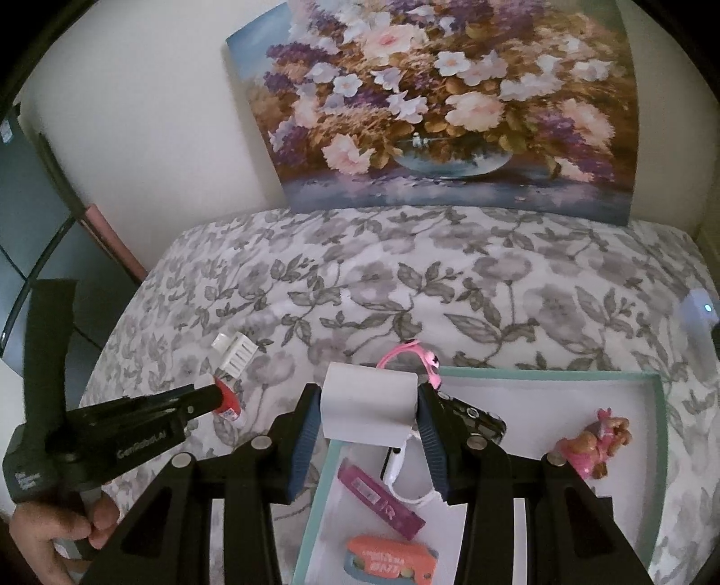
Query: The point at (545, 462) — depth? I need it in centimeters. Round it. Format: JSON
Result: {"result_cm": 6}
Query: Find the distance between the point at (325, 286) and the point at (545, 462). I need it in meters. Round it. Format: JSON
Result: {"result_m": 0.32}
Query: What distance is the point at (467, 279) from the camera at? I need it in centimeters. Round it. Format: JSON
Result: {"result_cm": 29}
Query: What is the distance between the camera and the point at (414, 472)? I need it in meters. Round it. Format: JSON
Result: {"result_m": 0.20}
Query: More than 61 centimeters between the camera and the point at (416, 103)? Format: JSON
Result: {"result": false}
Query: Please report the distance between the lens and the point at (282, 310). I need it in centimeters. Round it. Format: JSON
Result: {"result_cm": 34}
